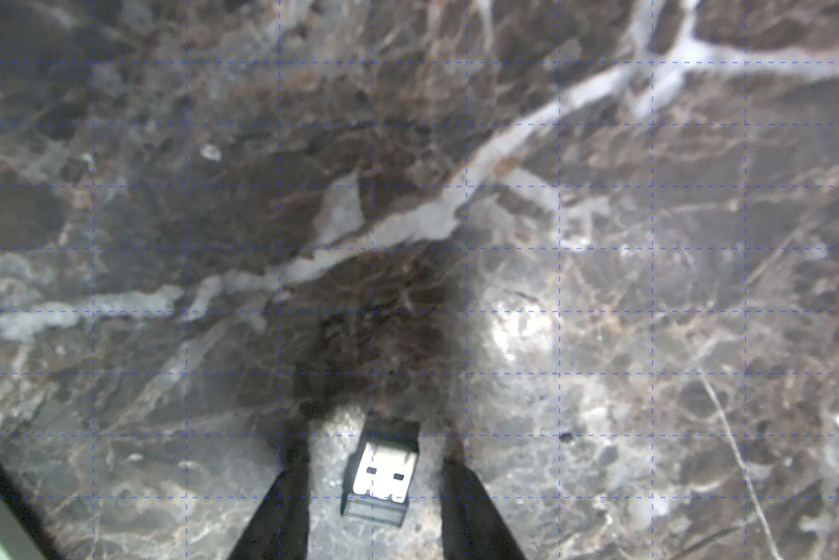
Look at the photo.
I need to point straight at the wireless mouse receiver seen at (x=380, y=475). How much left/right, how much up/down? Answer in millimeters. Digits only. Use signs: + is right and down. [2, -7]
